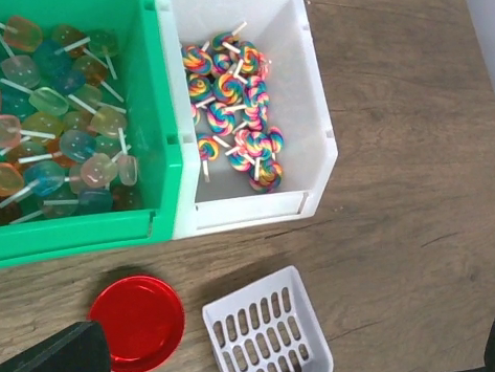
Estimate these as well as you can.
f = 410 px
In the gripper's camera frame, the direction toward the white bin near (x=201, y=2) is up.
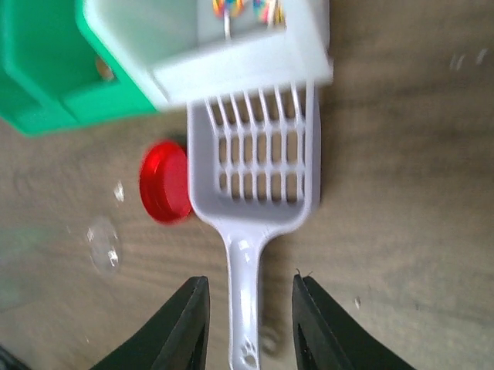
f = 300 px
In the gripper's camera frame, the direction toward the white bin near (x=170, y=45) is up.
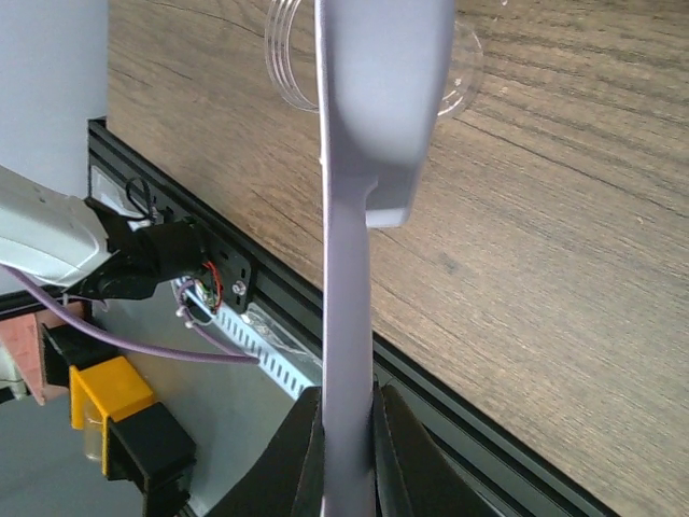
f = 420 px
In the gripper's camera frame, the direction toward the white scoop near (x=383, y=51) is up.
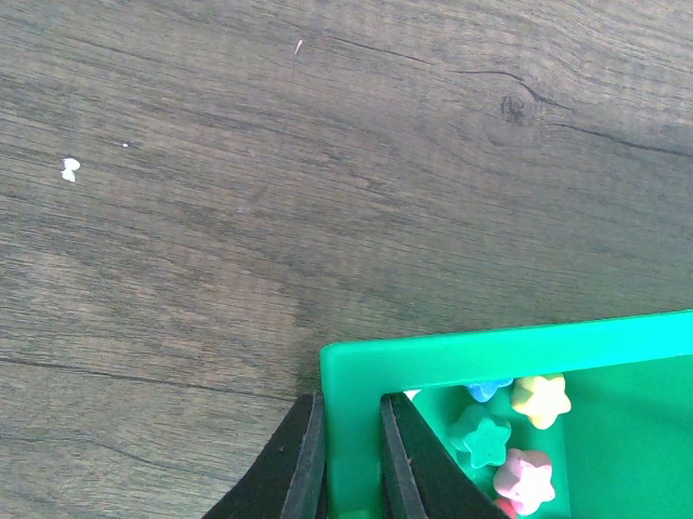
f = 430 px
In the gripper's camera frame, the direction toward the green tray near (x=619, y=451) is down.
